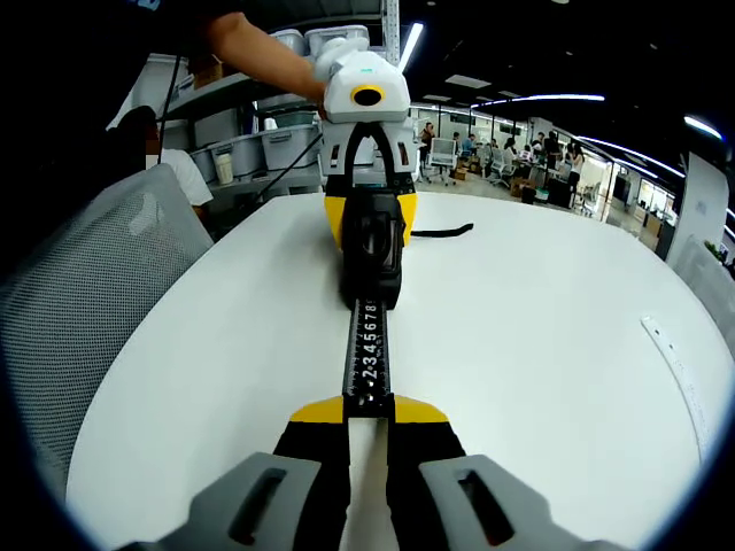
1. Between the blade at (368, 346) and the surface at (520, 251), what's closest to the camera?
The blade at (368, 346) is closest.
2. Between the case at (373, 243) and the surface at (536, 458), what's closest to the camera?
The surface at (536, 458) is closest.
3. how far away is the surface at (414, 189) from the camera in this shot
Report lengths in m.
Roughly 0.214 metres.
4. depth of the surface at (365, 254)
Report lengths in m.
Estimated at 0.168 metres.
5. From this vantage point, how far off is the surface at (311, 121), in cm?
It's roughly 112.3 centimetres from the lens.
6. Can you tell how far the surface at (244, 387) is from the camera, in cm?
It's 12.9 centimetres away.
